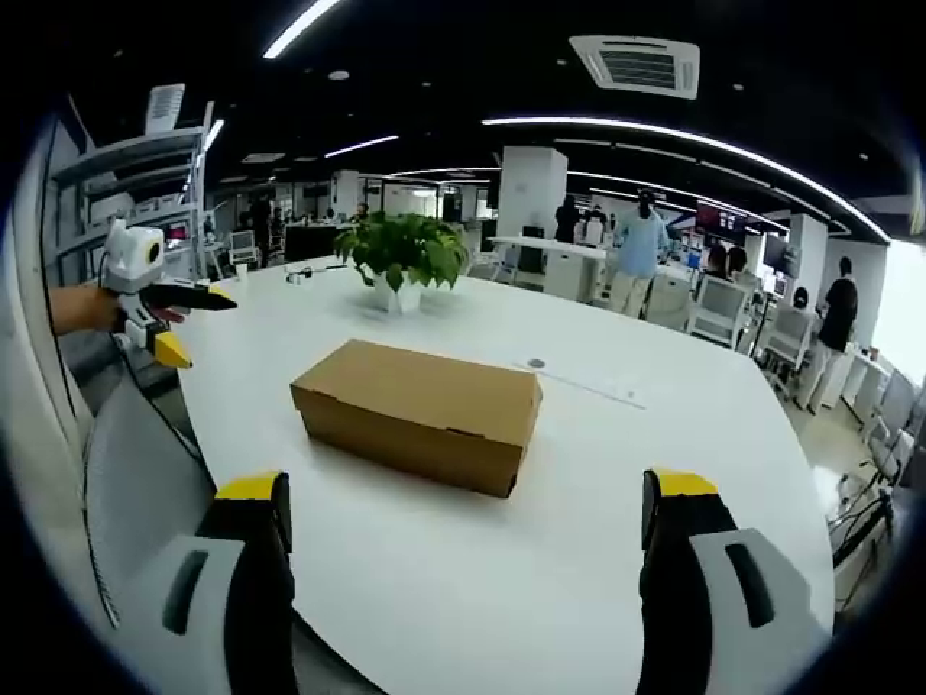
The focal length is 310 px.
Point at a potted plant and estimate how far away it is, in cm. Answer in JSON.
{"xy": [407, 252], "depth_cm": 77.0}
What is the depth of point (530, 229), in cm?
516.9
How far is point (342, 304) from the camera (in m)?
0.93
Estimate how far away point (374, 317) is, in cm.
83.4
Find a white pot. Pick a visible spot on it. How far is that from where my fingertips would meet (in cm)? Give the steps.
Where the fingertips would meet: at (490, 466), depth ≈ 12.8 cm
White pot: at (407, 300), depth ≈ 87.5 cm
Forward = object depth - fingertip depth = 87.5 - 12.8 = 74.7 cm
Right of the fingertips ≈ -17.8 cm
Down from the fingertips ≈ -17.6 cm
Total distance = √(forward² + right² + down²) = √(74.7² + (-17.8)² + (-17.6)²) = 78.8 cm
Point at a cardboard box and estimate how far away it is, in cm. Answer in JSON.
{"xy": [439, 419], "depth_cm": 31.5}
